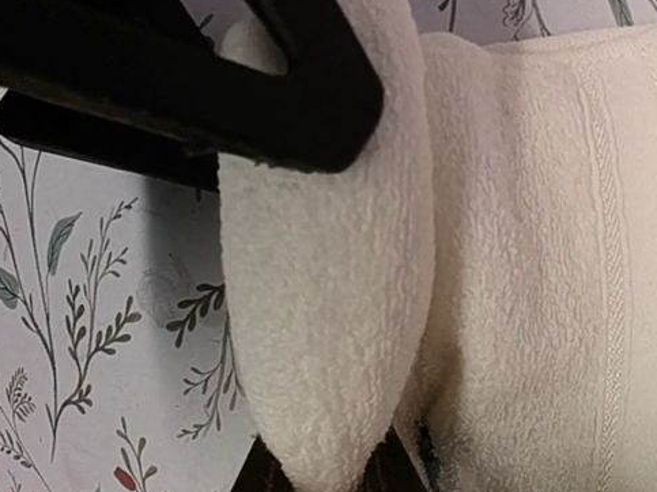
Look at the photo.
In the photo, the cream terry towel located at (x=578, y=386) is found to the right of the gripper.
